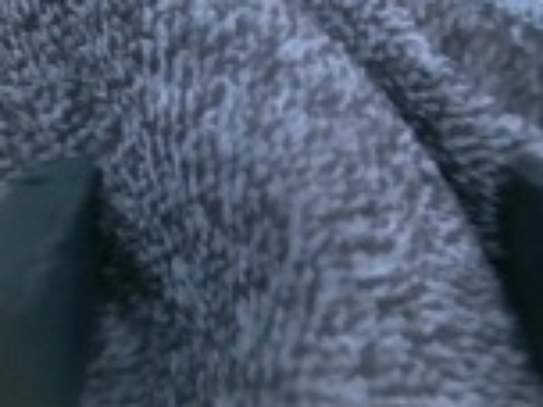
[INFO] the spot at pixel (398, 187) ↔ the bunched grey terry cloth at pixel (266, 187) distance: 1.5 centimeters
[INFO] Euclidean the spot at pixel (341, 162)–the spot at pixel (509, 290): 2.6 centimeters
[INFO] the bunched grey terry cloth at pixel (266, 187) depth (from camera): 8.6 centimeters
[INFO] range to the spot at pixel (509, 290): 9.4 centimeters
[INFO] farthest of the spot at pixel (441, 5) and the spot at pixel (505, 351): The spot at pixel (441, 5)
